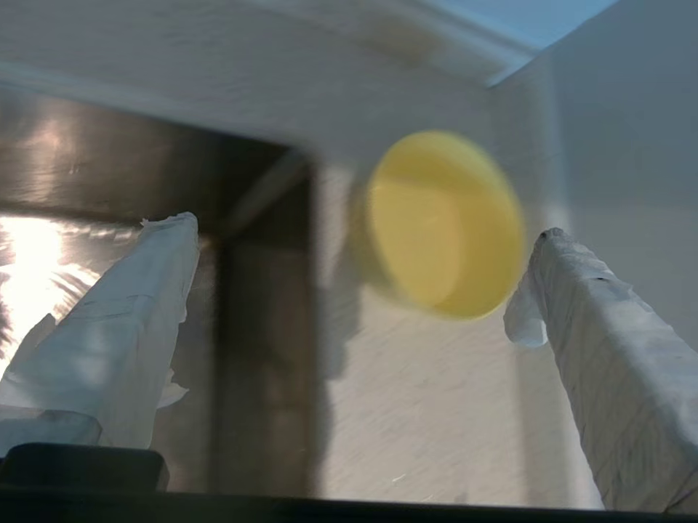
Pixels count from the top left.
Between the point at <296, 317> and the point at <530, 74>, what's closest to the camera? That would be the point at <296, 317>.
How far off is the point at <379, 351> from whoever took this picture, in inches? About 11.9 inches.
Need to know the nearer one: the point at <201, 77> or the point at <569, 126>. Pretty sure it's the point at <201, 77>.
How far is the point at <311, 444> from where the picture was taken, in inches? The point at <311, 444> sits about 11.1 inches away.
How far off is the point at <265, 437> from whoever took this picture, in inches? Depth: 13.6 inches.
